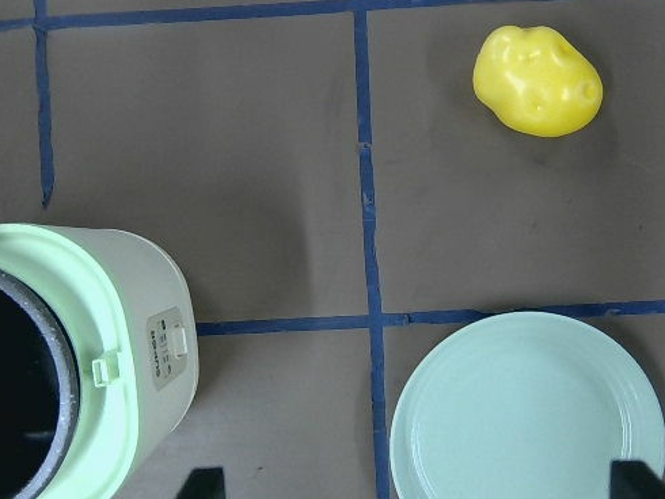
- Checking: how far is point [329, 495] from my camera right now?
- 0.490 meters
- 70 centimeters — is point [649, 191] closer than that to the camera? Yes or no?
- Yes
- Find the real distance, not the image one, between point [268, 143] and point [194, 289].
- 0.126 meters
